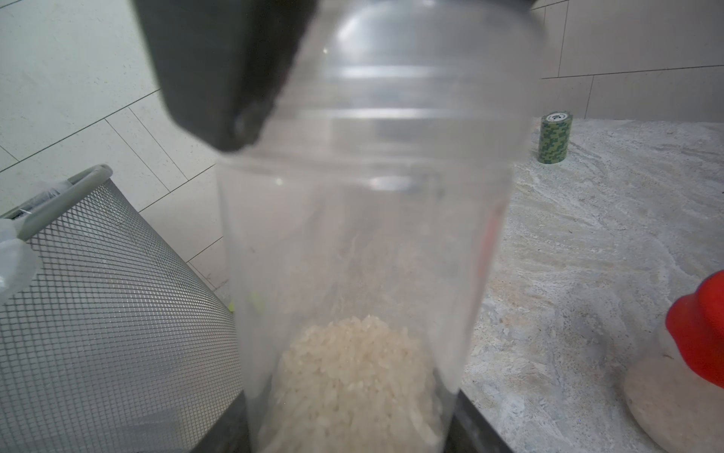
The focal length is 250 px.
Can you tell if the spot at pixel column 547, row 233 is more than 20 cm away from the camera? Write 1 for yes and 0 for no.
1
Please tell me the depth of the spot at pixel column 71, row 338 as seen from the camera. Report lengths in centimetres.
16.4 cm
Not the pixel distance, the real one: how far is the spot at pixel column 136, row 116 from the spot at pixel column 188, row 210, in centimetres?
16.2 cm
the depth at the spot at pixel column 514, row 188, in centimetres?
41.6 cm
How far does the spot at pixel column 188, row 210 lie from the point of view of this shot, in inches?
19.6 in
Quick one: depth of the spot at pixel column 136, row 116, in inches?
16.2 in
